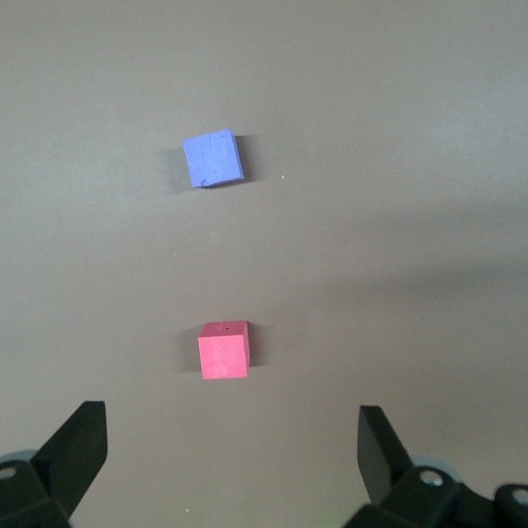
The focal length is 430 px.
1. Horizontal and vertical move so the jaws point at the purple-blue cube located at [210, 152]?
left by 5.0 cm and up by 16.9 cm
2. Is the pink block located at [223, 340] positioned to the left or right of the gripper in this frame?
left
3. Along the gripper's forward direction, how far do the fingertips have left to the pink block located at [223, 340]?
roughly 38.7 cm
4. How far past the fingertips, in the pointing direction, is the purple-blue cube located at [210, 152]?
roughly 36.7 cm
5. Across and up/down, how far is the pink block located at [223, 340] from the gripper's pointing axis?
left by 3.7 cm and down by 6.7 cm
